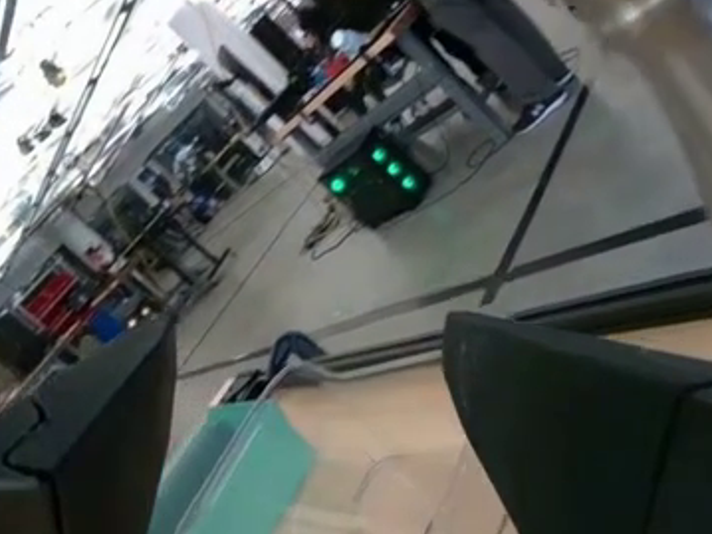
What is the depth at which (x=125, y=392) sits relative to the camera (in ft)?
0.25

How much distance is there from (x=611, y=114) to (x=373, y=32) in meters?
1.30

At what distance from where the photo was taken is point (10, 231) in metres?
4.70

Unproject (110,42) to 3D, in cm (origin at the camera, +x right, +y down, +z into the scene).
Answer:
(-191.6, -175.1, 471.3)

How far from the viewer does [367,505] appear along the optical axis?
507 mm

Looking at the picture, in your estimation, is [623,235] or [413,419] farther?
[623,235]

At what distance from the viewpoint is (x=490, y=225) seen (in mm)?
2881

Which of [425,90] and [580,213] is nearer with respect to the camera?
[580,213]

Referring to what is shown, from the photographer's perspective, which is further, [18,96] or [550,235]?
[18,96]

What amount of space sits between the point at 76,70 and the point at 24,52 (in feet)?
1.31

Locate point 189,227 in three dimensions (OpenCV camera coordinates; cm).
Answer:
(-144.6, -34.2, 541.8)

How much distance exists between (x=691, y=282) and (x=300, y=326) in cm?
349.7

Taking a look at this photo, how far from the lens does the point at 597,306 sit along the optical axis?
45.2cm

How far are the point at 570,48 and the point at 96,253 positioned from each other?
371.9 cm

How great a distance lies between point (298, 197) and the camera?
5.91 m

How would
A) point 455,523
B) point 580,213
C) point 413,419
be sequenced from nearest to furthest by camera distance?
1. point 455,523
2. point 413,419
3. point 580,213

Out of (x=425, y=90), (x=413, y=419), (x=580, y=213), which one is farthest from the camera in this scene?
(x=425, y=90)

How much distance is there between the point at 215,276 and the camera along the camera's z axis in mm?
5665

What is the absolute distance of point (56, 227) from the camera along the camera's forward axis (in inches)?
191.98

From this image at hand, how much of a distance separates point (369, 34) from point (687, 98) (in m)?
3.50

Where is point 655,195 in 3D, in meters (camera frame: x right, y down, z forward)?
(0.913, -0.226, 2.140)

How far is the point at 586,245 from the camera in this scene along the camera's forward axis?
2.23 m

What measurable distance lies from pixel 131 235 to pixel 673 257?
4.27 meters
